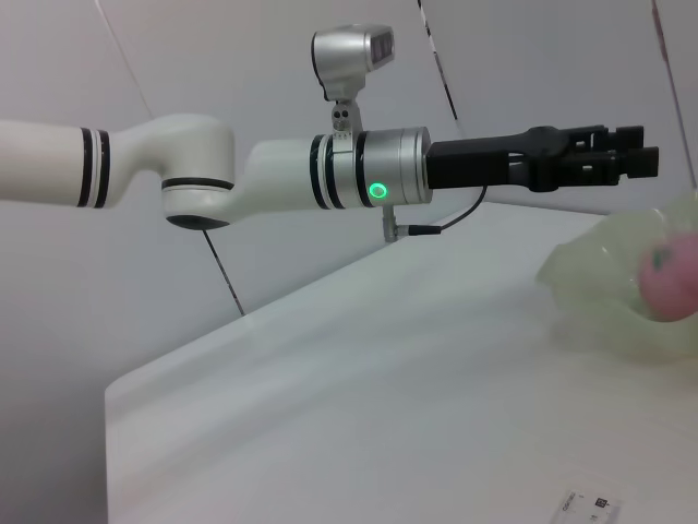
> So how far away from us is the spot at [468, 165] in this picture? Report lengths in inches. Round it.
Approx. 18 in.
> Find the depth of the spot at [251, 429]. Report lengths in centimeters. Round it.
Approx. 59 cm.
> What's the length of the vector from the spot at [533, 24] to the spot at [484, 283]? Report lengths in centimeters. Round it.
Approx. 29 cm.
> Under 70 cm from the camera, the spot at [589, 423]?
Yes.
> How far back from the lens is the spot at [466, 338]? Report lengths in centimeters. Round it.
Approx. 61 cm.
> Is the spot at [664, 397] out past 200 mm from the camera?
Yes.
